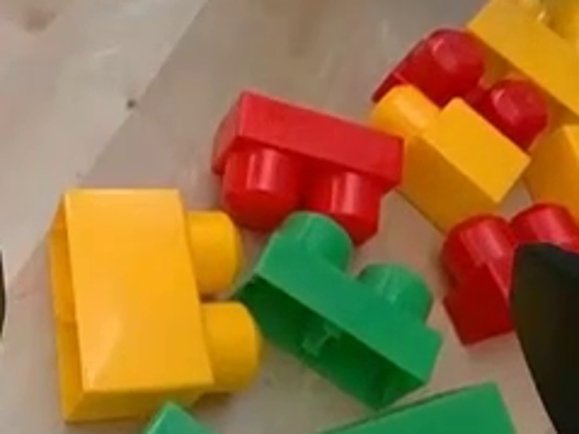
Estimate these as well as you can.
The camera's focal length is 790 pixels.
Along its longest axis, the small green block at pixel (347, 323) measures 6 centimeters.
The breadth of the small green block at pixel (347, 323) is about 4 centimeters.
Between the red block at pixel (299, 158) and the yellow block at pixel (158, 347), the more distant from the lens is the red block.
